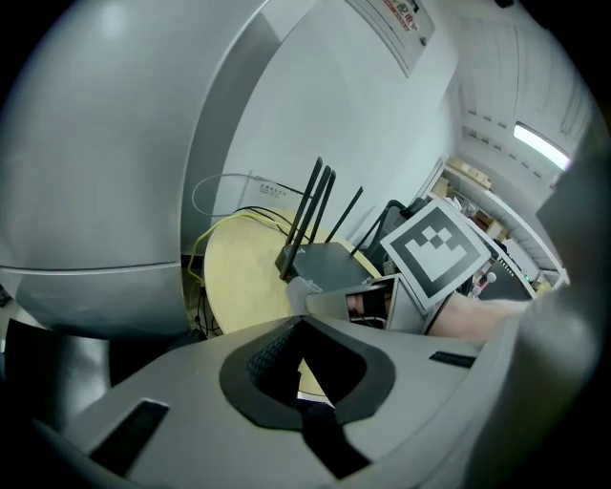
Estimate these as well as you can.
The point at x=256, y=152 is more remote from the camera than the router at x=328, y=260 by 3.4 inches.
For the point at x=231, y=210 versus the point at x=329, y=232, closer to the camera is the point at x=231, y=210.
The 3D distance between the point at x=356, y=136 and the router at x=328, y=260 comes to 22.7 inches.
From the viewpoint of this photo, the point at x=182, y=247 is 21.4 inches away.
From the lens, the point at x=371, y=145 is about 23.8 inches away.
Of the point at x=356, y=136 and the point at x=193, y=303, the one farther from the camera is the point at x=193, y=303.
